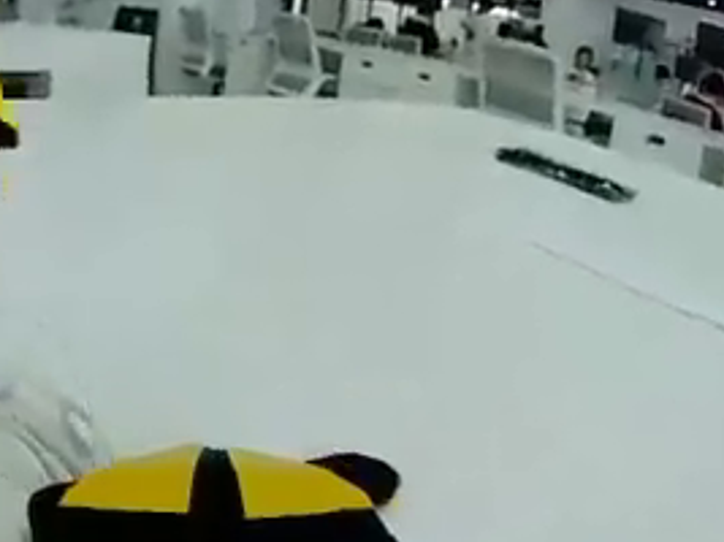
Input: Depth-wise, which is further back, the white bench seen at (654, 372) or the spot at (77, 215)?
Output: the spot at (77, 215)
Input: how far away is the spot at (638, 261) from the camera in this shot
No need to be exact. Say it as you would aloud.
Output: fourteen inches
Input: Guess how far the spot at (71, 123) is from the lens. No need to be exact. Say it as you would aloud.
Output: eighteen inches
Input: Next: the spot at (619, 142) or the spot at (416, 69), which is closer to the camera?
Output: the spot at (619, 142)
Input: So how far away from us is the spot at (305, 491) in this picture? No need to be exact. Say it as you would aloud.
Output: four inches
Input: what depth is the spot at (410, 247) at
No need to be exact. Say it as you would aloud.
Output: twelve inches
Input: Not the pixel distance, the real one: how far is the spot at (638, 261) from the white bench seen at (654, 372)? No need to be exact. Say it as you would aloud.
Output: six inches
